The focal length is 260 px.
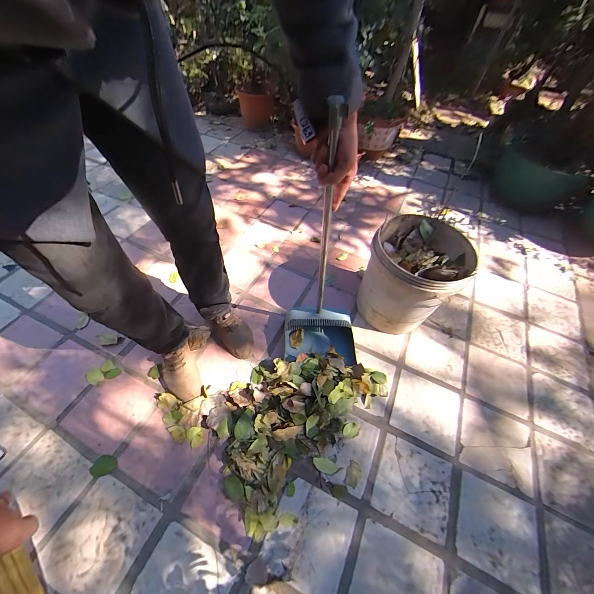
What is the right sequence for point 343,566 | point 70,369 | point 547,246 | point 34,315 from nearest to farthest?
point 343,566, point 70,369, point 34,315, point 547,246

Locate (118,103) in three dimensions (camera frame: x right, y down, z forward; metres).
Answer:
(-0.251, -0.272, 0.364)

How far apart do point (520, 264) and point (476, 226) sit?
0.312m

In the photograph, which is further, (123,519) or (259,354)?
(259,354)

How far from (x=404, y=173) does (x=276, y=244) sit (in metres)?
1.126

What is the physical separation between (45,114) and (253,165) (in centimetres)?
147.0

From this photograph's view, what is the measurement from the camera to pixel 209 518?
0.627 metres

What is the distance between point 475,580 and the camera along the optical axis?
58.5 cm

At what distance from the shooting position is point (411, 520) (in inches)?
25.44

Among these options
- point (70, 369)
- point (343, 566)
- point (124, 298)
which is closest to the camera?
point (124, 298)

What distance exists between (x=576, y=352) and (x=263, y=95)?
2.326 metres

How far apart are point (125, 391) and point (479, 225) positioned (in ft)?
5.699

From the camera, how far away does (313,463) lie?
70.8 cm

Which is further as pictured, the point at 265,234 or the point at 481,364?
the point at 265,234

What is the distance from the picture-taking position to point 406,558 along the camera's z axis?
60.2 cm

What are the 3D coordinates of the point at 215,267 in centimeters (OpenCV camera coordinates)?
(-22.5, -8.0, 71.3)

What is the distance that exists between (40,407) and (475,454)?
4.094 ft

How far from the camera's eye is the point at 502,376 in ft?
2.787

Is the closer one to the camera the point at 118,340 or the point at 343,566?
the point at 343,566

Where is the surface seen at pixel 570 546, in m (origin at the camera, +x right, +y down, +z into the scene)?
(0.653, 0.597, 0.620)

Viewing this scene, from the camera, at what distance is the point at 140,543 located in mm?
595

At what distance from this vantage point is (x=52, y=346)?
84.4cm

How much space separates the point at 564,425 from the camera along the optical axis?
30.33 inches
